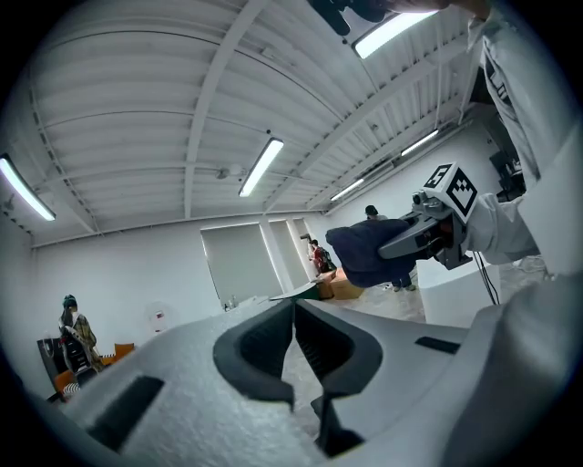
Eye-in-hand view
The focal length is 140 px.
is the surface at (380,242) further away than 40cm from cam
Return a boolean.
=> false
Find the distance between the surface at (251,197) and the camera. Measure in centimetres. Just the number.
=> 290.7
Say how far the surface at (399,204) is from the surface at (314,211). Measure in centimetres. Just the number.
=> 287.5
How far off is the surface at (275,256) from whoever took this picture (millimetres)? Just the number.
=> 3412
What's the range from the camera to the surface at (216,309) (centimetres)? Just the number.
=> 214.8
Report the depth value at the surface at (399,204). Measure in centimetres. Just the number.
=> 357.5
